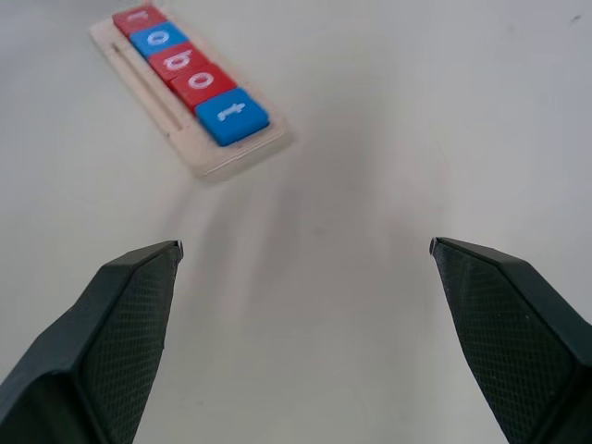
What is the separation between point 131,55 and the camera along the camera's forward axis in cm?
23.5

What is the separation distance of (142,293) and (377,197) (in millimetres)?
126

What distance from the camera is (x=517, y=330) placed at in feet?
0.218

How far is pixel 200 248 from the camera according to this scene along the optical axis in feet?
0.540

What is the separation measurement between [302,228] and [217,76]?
10.9 cm

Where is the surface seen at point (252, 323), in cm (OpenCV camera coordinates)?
(-1.5, 4.0, 14.5)

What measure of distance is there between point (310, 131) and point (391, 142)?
44 mm

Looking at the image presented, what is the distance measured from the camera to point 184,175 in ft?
0.615

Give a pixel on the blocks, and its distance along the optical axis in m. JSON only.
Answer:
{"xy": [190, 69], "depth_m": 0.216}

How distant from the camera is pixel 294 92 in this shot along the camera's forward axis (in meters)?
0.214

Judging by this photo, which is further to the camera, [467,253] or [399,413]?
[399,413]

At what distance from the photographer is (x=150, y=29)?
0.792ft

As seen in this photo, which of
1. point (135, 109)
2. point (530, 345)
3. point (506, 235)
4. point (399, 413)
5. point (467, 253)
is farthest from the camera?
point (135, 109)

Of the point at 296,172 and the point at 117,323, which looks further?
the point at 296,172

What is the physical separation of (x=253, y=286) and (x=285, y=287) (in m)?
0.013

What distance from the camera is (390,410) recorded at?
115 mm

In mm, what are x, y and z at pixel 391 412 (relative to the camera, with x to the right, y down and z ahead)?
(32, 60, 114)

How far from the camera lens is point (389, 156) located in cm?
18.7
